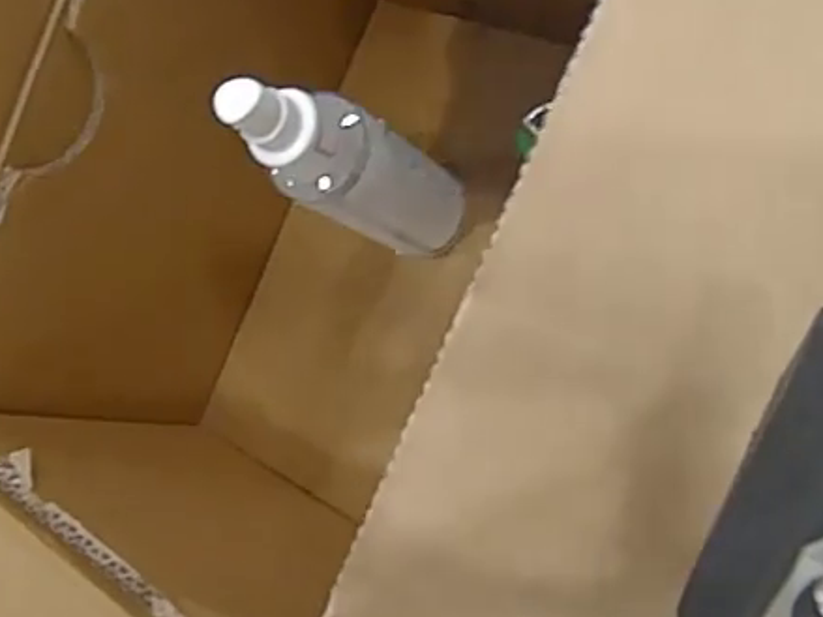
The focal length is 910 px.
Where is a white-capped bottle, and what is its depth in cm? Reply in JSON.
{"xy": [325, 152], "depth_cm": 29.3}
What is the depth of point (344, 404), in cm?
39.6
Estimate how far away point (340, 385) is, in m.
0.399
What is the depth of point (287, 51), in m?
0.393
